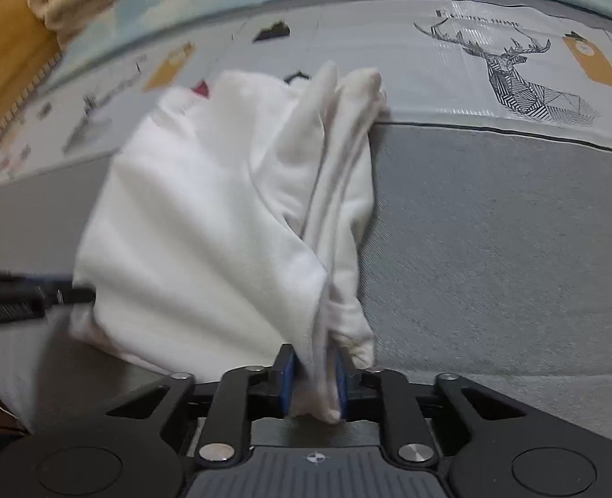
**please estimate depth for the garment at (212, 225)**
16.5 centimeters

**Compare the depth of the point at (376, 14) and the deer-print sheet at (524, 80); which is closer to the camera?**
the deer-print sheet at (524, 80)

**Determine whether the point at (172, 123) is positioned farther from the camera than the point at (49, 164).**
no

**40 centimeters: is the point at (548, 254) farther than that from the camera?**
no

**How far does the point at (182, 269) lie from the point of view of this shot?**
17.1 centimeters

